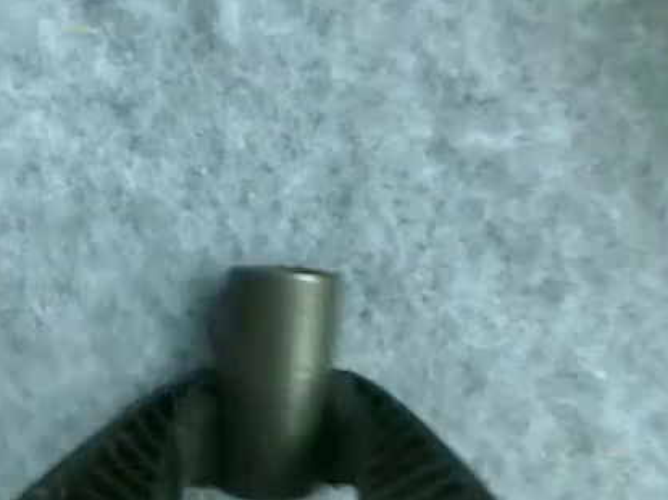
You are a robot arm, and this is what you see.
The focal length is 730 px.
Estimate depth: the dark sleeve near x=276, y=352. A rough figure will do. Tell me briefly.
11 centimeters from the camera.
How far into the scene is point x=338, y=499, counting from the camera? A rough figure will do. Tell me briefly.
About 12 centimeters.
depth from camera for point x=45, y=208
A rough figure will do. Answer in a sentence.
The depth is 11 centimeters.
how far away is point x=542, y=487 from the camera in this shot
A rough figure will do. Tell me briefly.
Roughly 13 centimeters from the viewpoint.
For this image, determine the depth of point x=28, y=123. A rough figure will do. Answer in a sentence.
Its depth is about 11 centimeters.
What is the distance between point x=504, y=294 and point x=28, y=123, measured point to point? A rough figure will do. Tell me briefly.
Around 8 centimeters.
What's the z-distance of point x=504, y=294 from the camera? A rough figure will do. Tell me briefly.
Estimated at 12 centimeters.
